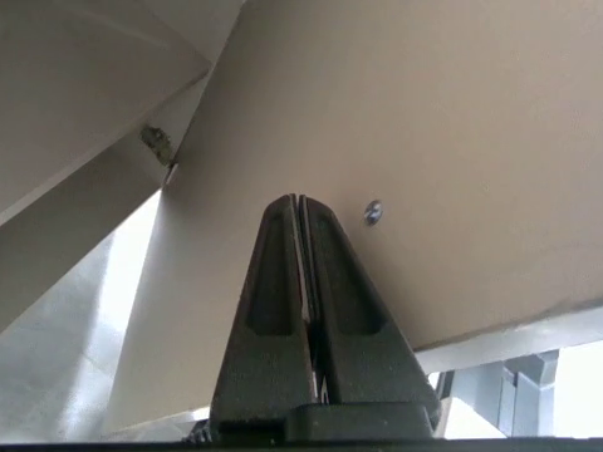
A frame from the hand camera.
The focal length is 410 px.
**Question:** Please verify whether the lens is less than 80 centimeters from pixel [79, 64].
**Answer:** yes

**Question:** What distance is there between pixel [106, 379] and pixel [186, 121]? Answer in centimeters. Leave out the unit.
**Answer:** 44.5

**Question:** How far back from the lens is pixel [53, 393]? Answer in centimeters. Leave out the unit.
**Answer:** 60.4

